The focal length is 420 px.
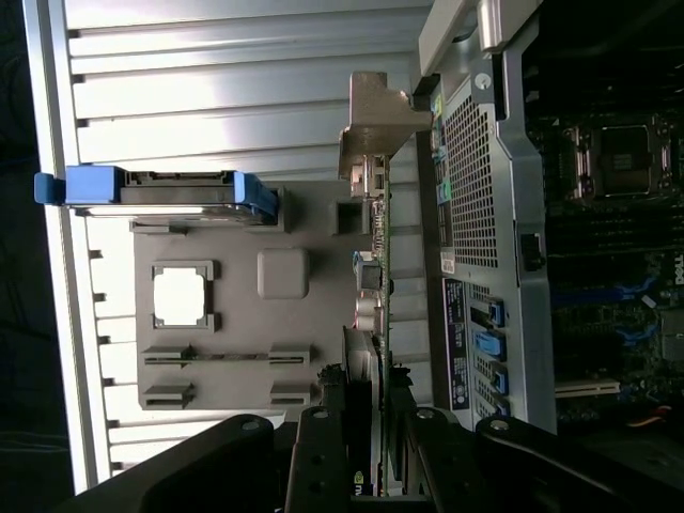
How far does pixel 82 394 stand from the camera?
1.276 feet

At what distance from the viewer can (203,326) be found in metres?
0.368

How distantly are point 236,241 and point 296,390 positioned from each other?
143mm

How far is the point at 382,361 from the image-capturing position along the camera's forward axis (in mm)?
140

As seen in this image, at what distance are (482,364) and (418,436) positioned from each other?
0.261 meters

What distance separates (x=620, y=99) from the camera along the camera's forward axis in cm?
36.4

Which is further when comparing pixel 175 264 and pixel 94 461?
pixel 94 461

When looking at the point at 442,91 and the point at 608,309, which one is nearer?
the point at 442,91

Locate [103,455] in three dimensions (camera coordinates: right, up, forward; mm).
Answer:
(-224, -183, 392)

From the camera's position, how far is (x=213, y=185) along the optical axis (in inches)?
9.04

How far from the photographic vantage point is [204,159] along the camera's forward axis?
0.383m

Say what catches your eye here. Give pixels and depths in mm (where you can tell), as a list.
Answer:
- gpu (376, 266)
- tray (239, 321): 381 mm
- blue-railed hard drive (161, 192): 229 mm

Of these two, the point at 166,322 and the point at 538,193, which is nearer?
the point at 538,193

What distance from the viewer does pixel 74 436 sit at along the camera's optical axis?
39.0 cm

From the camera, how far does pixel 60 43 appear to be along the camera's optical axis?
381 mm

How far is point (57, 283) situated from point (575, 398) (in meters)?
0.482

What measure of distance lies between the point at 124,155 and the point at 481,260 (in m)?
0.324

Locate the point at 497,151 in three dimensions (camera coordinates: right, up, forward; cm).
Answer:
(8.7, 6.1, 23.2)
